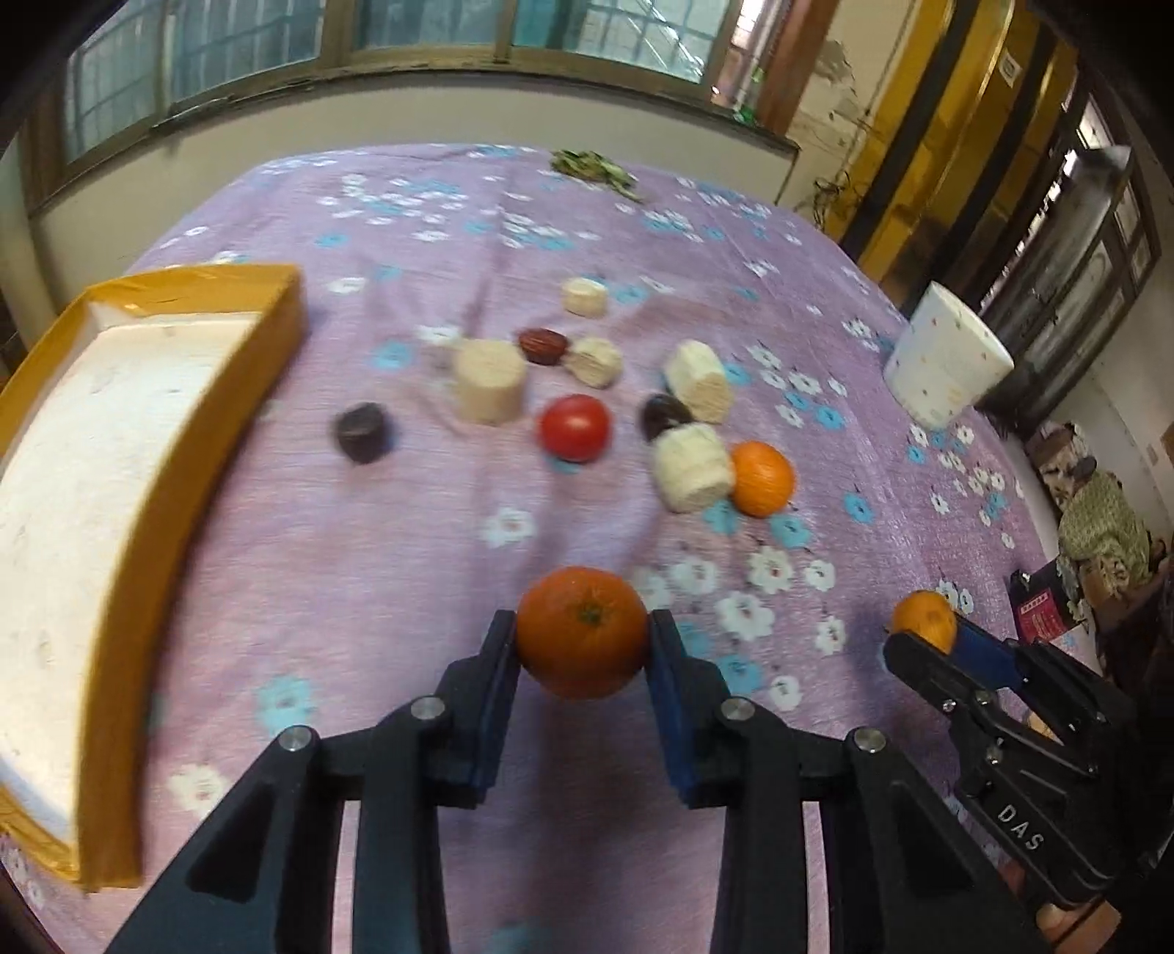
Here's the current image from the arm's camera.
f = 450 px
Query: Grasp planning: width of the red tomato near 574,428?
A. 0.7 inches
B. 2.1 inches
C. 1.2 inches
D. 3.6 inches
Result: C
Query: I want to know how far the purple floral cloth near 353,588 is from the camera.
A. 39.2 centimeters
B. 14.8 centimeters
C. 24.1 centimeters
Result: B
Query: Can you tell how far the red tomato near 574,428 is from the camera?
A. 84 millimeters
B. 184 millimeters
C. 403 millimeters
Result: B
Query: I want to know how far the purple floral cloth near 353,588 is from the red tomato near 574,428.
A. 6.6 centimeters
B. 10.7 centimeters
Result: B
